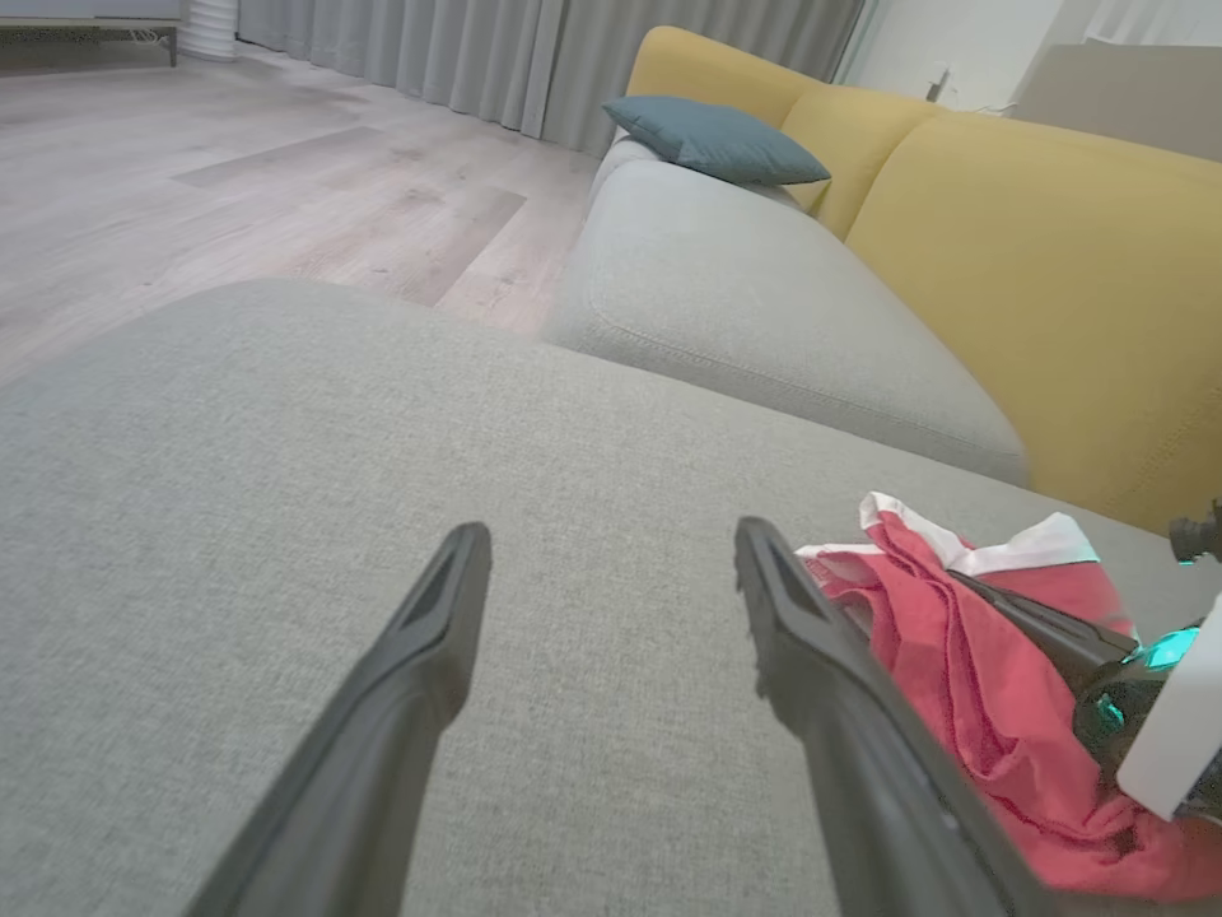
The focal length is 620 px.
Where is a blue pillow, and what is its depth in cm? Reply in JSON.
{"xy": [717, 142], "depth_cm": 153.2}
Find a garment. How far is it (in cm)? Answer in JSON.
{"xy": [965, 689], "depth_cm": 22.3}
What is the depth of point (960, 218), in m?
1.053
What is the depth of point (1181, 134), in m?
1.026
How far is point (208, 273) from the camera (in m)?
1.128
